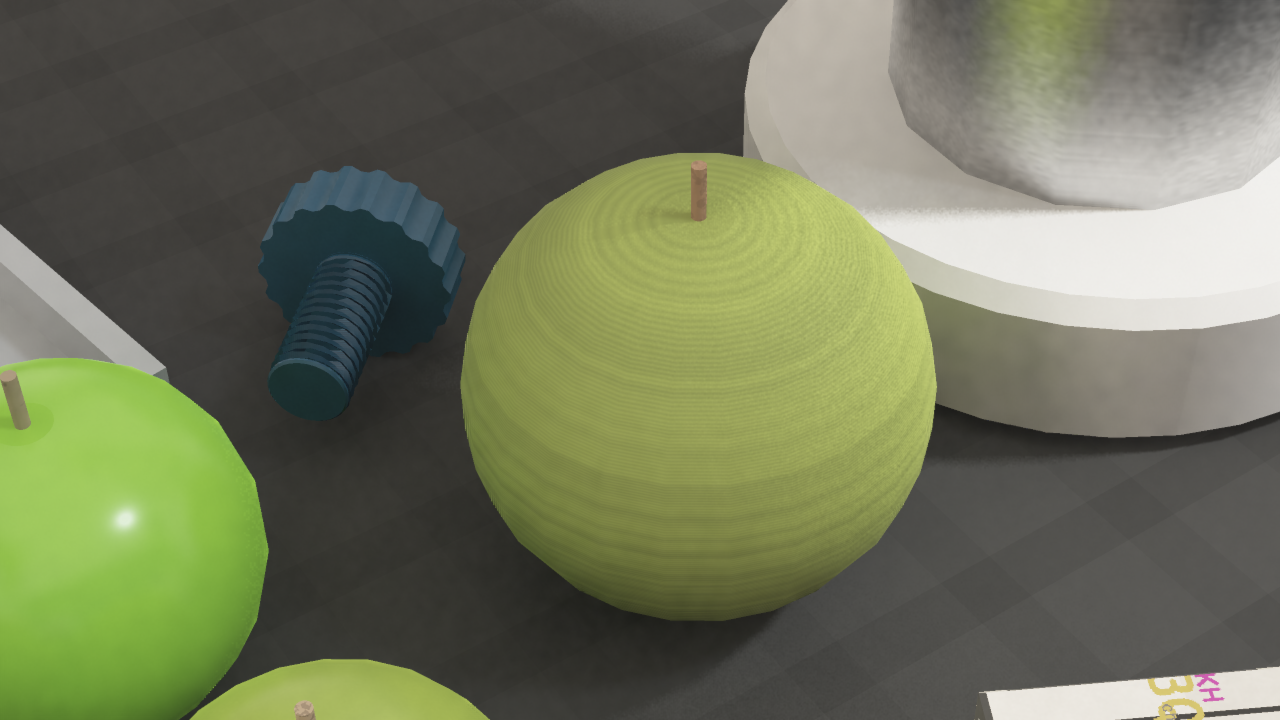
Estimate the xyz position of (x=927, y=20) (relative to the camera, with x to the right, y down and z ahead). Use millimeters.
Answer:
(54, -64, 395)

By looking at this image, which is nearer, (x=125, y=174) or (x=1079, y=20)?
(x=1079, y=20)

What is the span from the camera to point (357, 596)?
37.4cm

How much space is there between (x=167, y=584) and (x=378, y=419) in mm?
94

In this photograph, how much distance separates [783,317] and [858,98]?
11.1 centimetres

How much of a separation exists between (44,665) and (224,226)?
157mm

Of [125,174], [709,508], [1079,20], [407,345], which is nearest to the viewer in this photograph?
[709,508]

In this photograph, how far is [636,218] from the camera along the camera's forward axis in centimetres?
33.4

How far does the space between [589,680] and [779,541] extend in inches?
1.98

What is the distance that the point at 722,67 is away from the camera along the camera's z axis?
1.608 feet

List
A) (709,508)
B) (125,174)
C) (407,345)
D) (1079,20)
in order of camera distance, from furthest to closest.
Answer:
(125,174) → (407,345) → (1079,20) → (709,508)

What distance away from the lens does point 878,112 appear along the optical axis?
41.8cm

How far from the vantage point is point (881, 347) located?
13.02 inches

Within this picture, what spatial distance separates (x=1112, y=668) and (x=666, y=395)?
99mm

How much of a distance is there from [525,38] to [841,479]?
20.5 cm

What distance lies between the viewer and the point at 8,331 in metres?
0.422

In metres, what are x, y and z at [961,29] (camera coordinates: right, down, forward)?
(0.059, -0.061, 0.386)

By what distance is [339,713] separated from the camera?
0.286 metres

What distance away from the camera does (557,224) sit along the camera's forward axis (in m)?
0.341

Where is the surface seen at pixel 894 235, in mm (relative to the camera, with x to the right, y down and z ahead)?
(47, -23, 390)

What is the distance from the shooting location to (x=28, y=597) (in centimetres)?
30.9

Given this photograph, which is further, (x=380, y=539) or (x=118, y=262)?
(x=118, y=262)

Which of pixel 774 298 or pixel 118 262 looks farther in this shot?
pixel 118 262
